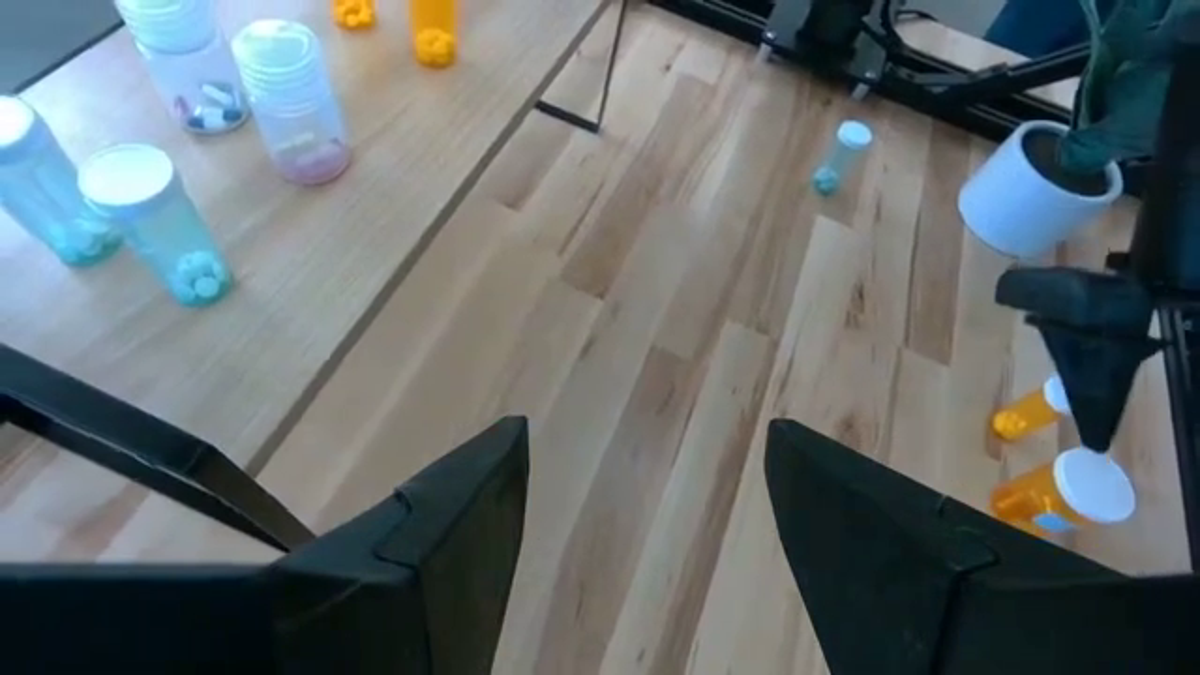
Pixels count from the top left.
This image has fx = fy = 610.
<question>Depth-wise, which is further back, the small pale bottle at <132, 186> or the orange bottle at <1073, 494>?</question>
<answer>the orange bottle</answer>
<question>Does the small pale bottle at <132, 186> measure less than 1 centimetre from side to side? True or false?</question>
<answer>false</answer>
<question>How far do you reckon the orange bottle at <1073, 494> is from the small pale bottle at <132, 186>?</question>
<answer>47.8 centimetres</answer>
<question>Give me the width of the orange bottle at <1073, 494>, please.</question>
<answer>4.4 centimetres</answer>
